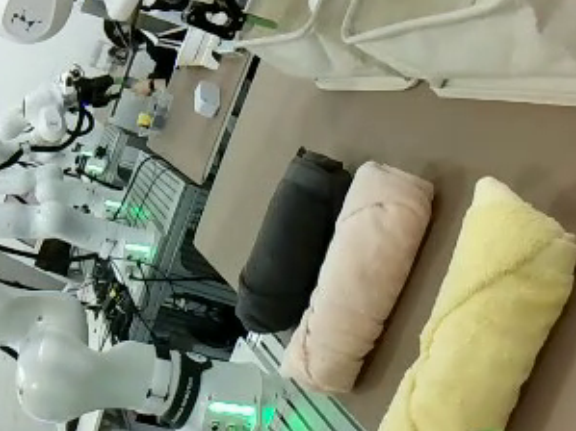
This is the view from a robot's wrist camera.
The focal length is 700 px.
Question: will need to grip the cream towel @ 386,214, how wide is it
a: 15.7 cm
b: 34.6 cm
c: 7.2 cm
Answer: c

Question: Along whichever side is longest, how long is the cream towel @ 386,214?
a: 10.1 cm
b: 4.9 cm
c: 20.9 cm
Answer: c

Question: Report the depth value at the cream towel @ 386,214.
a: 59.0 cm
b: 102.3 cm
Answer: a

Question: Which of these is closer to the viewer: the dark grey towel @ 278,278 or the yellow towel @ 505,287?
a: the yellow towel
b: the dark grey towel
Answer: a

